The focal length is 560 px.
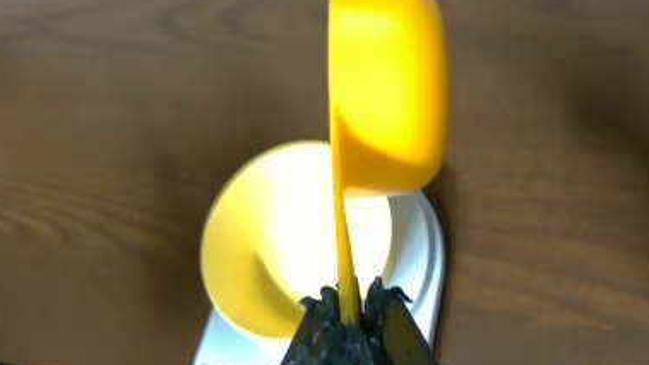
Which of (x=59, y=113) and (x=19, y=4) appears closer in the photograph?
(x=59, y=113)

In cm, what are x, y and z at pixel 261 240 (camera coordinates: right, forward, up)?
(-4.2, 37.4, -3.8)

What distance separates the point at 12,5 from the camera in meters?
0.72

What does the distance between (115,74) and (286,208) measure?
1.019 feet

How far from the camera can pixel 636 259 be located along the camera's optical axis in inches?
12.89

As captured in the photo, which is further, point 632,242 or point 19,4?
point 19,4

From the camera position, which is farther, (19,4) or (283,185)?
(19,4)

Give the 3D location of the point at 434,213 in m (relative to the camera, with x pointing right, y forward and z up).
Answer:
(0.076, 0.387, -0.021)

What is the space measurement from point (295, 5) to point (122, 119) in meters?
0.20

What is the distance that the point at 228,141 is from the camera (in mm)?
484

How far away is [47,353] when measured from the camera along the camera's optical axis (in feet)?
1.50

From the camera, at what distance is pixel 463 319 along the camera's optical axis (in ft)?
1.15

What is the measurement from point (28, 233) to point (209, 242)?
0.27 m

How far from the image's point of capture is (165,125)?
521 millimetres

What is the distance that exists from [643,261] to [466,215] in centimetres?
10.8

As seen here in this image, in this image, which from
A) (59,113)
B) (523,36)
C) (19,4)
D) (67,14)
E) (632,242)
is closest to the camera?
(632,242)

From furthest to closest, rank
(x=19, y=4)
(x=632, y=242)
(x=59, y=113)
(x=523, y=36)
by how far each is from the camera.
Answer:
(x=19, y=4) → (x=59, y=113) → (x=523, y=36) → (x=632, y=242)

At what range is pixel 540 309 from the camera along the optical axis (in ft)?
1.10

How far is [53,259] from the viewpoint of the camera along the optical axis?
497mm

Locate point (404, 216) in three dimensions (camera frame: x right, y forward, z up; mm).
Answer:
(51, 350, -21)

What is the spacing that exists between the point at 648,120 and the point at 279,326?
0.27 meters

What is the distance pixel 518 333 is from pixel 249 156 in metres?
0.25

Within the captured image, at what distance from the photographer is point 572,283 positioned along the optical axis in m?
0.34
